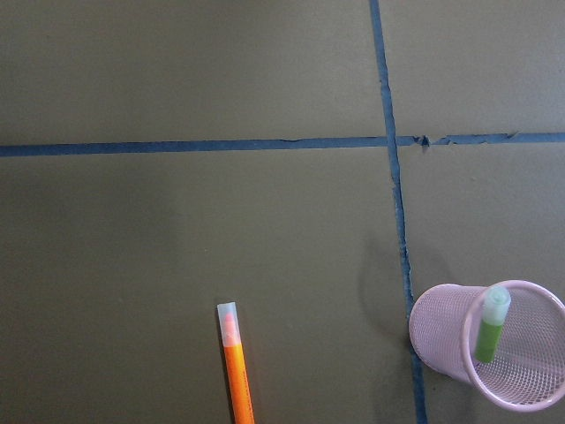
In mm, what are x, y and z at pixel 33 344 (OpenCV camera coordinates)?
(-208, 108, 340)

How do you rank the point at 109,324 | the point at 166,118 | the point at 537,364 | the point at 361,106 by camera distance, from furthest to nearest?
the point at 361,106, the point at 166,118, the point at 109,324, the point at 537,364

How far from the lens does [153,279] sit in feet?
1.182

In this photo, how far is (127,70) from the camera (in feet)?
1.273

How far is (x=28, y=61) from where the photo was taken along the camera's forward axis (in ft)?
1.240

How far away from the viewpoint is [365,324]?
1.232 ft

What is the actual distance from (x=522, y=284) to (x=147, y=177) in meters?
0.319

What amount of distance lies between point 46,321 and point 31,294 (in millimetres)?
26

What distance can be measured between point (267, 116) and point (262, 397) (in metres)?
0.256

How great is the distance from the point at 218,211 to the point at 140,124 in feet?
0.356

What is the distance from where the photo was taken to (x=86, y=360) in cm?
34.3

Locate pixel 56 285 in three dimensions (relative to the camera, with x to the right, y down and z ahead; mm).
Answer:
(-194, 61, 350)

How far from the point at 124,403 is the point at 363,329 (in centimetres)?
21.4

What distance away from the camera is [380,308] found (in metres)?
0.379

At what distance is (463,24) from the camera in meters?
0.440

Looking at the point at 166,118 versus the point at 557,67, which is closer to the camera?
the point at 166,118

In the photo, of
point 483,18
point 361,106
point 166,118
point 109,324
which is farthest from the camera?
point 483,18

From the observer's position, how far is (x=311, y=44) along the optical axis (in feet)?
1.360

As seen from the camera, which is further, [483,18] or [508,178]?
[483,18]

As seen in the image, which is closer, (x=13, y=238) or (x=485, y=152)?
(x=13, y=238)

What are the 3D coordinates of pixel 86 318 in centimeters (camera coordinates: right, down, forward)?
(-16.7, 8.8, 34.9)

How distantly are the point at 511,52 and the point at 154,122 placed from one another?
1.253ft

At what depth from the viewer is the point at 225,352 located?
0.353 meters
